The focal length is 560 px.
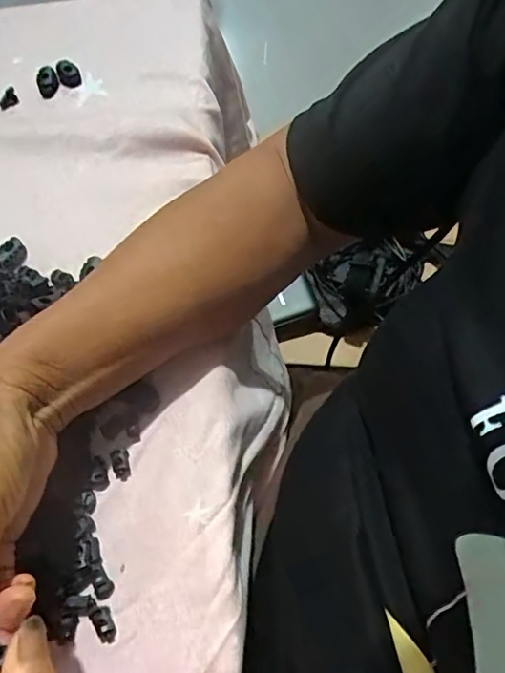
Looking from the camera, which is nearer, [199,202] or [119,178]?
[199,202]

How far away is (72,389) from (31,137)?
0.254m

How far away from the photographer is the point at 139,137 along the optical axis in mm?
424

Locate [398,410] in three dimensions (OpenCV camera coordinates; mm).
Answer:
(65, 33, 253)

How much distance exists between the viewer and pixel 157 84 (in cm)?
45.0

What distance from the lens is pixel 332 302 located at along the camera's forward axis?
0.635 meters

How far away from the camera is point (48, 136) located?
0.437 meters

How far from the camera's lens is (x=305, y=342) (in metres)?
0.624

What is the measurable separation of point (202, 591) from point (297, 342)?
0.365 metres

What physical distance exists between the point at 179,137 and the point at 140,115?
0.040 m

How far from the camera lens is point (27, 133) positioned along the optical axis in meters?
0.443

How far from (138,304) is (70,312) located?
3.6 centimetres

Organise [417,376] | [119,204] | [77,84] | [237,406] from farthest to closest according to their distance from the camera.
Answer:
[77,84] → [119,204] → [237,406] → [417,376]

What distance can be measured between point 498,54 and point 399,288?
15.90 inches

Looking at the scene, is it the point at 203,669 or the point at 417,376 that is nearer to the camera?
the point at 417,376

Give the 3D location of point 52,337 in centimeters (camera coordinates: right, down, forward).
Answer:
(-10.1, 0.1, 27.7)

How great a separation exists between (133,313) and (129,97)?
23.5 centimetres

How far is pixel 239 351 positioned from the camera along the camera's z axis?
37.0cm

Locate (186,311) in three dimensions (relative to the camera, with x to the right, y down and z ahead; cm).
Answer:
(-3.7, -1.4, 31.2)

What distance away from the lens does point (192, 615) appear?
0.940 feet

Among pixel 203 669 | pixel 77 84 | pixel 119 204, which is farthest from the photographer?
pixel 77 84

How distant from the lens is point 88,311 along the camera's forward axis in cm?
28.9

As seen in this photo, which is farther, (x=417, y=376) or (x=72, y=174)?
(x=72, y=174)
